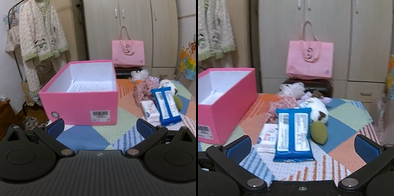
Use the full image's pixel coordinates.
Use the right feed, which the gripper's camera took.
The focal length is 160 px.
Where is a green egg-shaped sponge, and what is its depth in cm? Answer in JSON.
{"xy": [319, 133], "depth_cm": 34.5}
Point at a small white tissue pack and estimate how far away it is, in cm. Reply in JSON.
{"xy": [267, 138], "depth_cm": 33.0}
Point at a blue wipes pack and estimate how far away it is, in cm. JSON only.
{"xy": [293, 134], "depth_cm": 32.7}
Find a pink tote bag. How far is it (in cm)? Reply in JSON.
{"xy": [310, 61], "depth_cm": 107.7}
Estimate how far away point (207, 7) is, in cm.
88.3
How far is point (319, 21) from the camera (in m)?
1.07
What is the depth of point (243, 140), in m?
0.11
